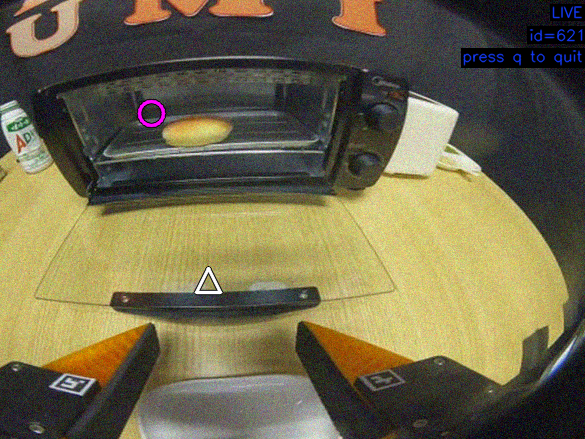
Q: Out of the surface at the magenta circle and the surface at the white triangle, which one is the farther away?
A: the surface at the magenta circle
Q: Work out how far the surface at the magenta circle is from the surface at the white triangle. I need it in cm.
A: around 30.8 cm
